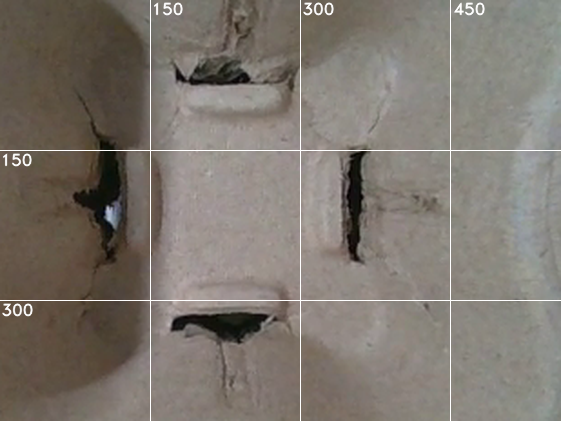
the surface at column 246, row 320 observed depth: 5.2 inches
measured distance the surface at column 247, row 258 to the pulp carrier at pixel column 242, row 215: 0.3 inches
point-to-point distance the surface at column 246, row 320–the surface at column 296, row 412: 1.1 inches
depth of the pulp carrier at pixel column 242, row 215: 5.2 inches
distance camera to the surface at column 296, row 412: 4.3 inches
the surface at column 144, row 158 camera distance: 5.1 inches
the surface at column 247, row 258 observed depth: 5.2 inches
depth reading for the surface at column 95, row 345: 5.0 inches
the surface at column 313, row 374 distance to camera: 4.8 inches
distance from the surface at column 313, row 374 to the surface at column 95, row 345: 1.6 inches
